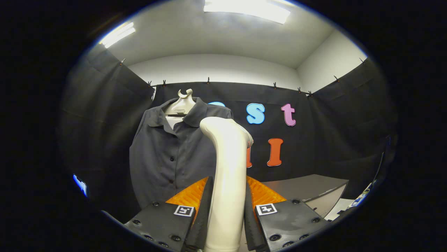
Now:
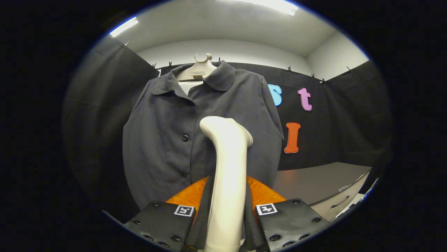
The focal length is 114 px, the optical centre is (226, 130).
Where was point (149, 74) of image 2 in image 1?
[145, 91]
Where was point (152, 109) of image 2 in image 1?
[149, 137]
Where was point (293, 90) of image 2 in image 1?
[276, 107]
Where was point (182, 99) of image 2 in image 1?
[169, 133]
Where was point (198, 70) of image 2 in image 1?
[181, 106]
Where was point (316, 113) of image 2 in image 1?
[299, 127]
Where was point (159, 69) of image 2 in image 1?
[154, 86]
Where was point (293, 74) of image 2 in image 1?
[278, 90]
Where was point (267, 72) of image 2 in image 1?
[252, 90]
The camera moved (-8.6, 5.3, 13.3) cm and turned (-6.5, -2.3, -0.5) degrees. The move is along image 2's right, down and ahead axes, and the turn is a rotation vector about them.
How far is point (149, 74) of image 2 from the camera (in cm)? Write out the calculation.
In image 1: (145, 91)
Lens distortion: too large to triangulate
Estimated depth: about 94.6 cm
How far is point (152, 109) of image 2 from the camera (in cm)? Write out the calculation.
In image 1: (149, 137)
Lens distortion: too large to triangulate
Estimated depth: about 27.4 cm
